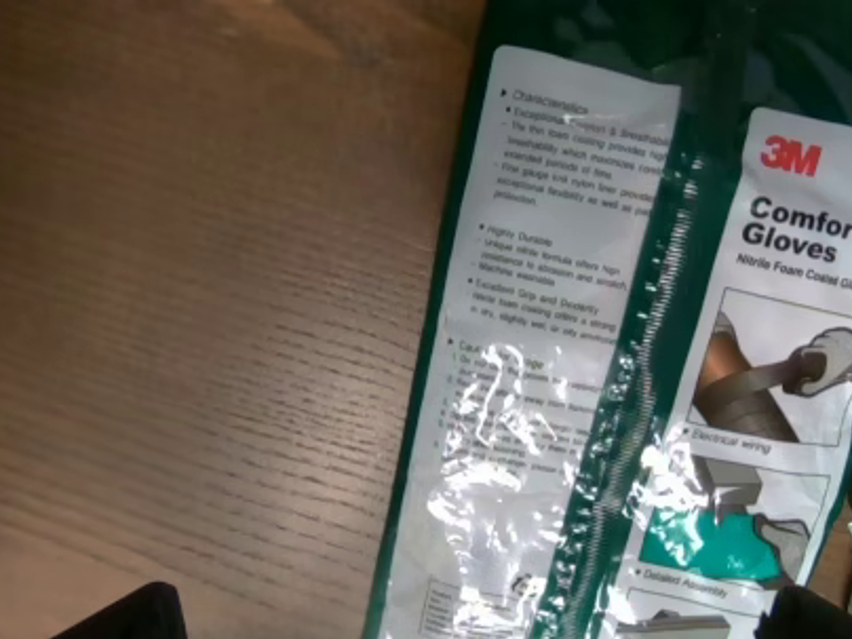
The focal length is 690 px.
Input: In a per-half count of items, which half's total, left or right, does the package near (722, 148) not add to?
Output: left
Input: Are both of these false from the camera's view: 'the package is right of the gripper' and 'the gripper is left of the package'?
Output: no
